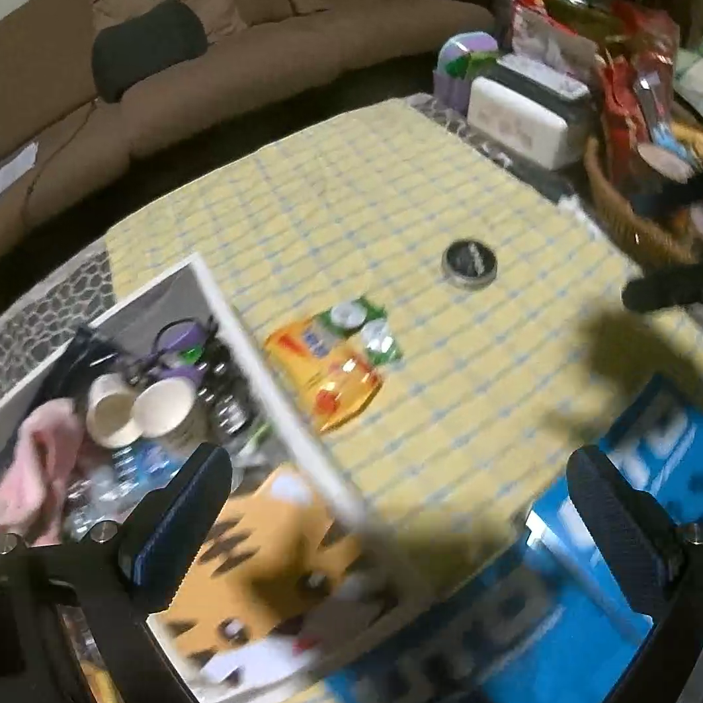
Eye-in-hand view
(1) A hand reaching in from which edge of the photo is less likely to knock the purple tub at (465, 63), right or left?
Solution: left
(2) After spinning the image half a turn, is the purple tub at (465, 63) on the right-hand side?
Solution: no
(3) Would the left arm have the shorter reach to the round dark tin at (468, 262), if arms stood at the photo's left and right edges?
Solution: no
